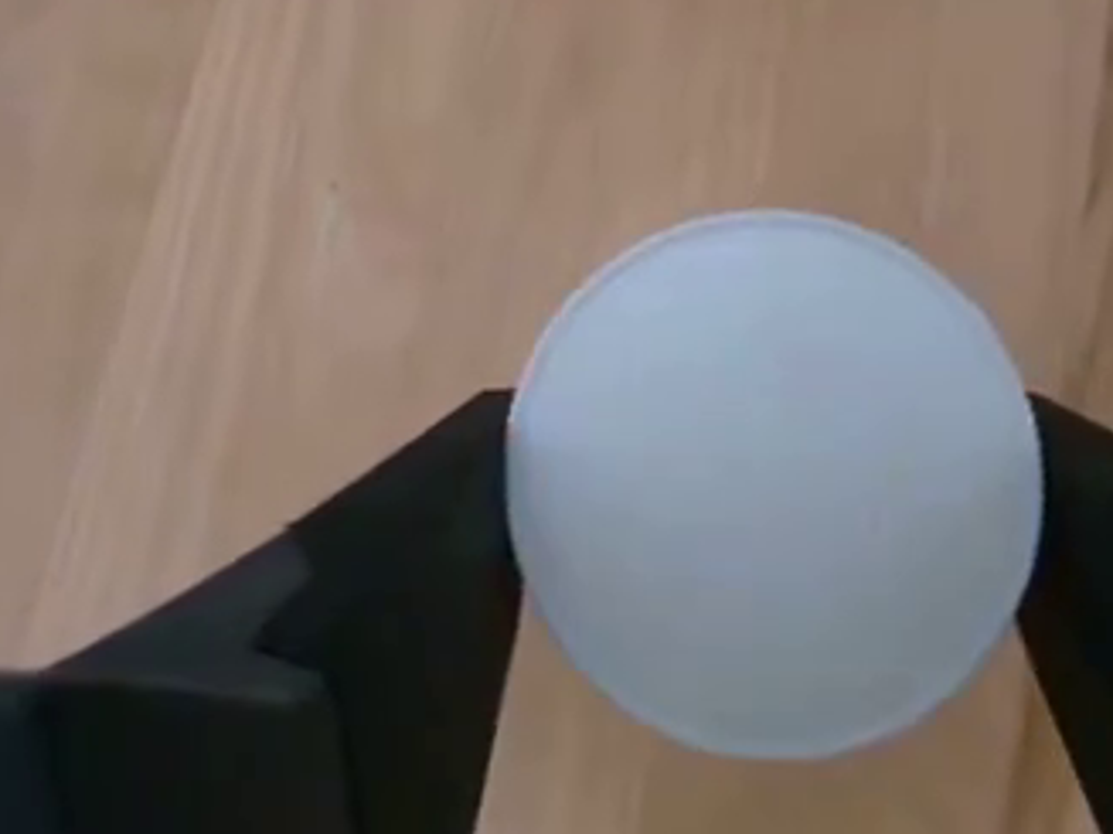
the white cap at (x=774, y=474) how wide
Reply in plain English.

The estimated width of the white cap at (x=774, y=474) is 4.3 cm.

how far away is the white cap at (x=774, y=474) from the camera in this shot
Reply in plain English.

The white cap at (x=774, y=474) appears at a camera distance of 8.8 cm.

